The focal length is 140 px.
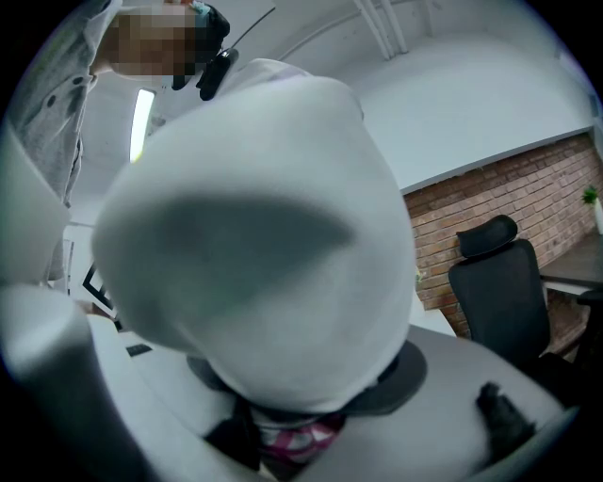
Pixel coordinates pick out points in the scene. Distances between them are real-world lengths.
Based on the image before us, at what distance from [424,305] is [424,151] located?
87.7 centimetres

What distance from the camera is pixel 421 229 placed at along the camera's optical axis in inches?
27.27

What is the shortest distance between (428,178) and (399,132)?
0.359 m

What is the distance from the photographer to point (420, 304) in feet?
1.861

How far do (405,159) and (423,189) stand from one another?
8.69 inches

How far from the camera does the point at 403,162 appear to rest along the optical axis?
2.131 ft

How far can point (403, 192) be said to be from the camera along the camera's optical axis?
0.703m

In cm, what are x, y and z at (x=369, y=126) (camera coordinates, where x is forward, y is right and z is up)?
(77.1, 45.8, 78.7)

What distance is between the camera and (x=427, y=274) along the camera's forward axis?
64.6 centimetres

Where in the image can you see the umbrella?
(265, 254)

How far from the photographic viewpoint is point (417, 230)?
2.317 ft

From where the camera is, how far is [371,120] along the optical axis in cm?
76.3

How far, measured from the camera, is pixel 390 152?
69.4cm

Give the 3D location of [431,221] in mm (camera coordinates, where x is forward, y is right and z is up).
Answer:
(658, 749, 112)
